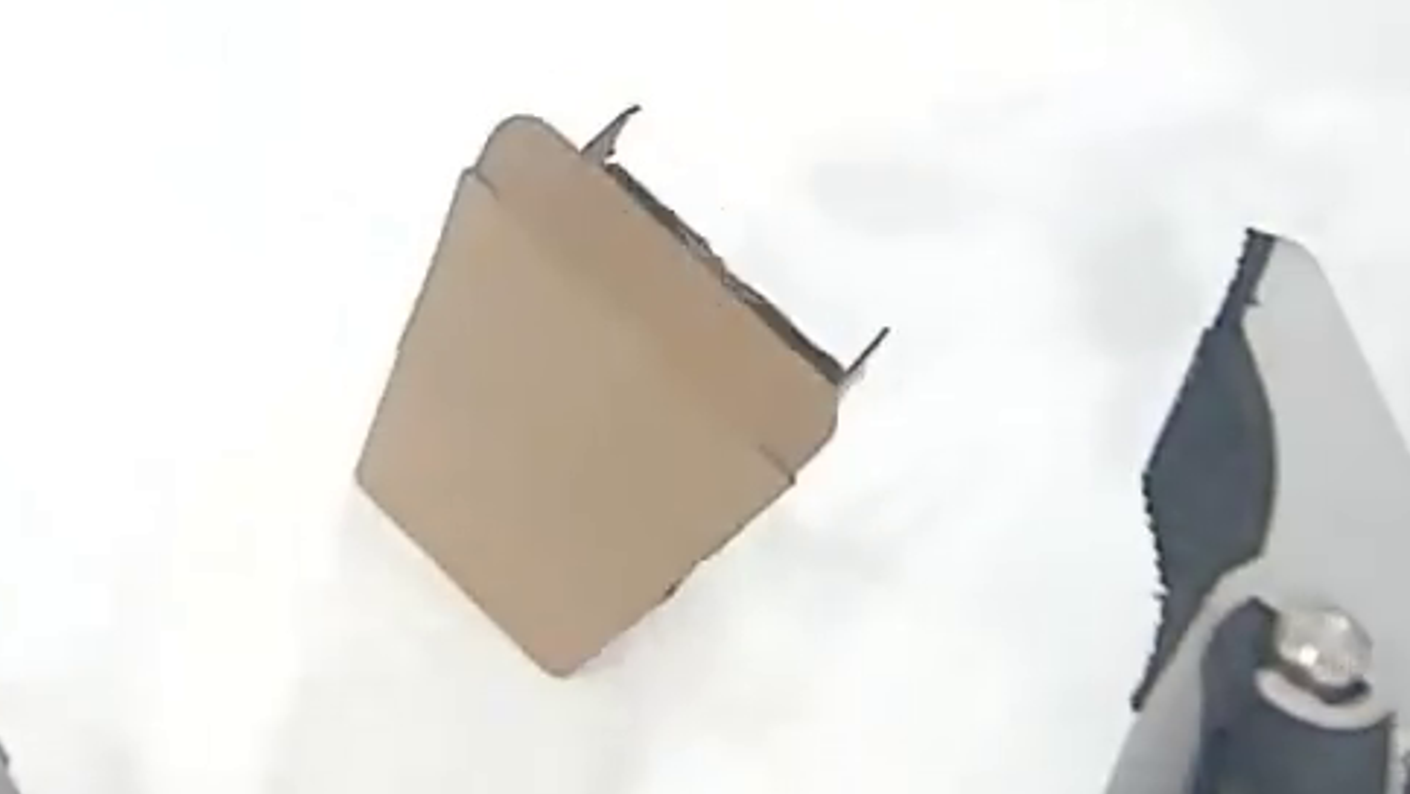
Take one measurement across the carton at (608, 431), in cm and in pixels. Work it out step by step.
True span ≈ 7.9 cm
Edge pixels: (437, 245), (717, 550)
Span in the image = √((717 − 437)² + (550 − 245)²) = 414 px
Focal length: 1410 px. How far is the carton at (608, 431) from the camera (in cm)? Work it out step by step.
Depth = focal length × true span ÷ span in the image = 1410 × 7.9 ÷ 414 = 26.9 cm
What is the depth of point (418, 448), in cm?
33.4
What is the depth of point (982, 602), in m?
0.408
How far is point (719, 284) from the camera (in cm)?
23.8
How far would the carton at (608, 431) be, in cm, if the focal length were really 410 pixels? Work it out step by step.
Depth = focal length × true span ÷ span in the image = 410 × 7.9 ÷ 414 = 7.8 cm
